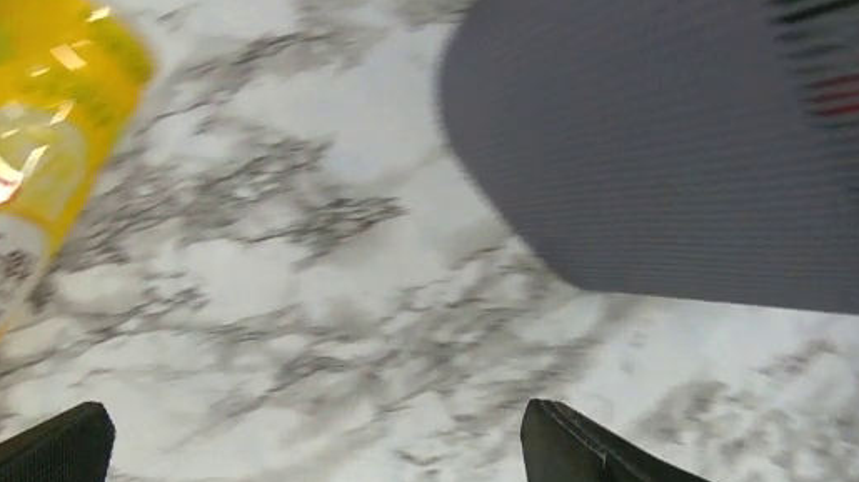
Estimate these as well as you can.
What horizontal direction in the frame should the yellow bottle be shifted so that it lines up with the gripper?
Right
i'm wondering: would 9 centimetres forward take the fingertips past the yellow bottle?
No
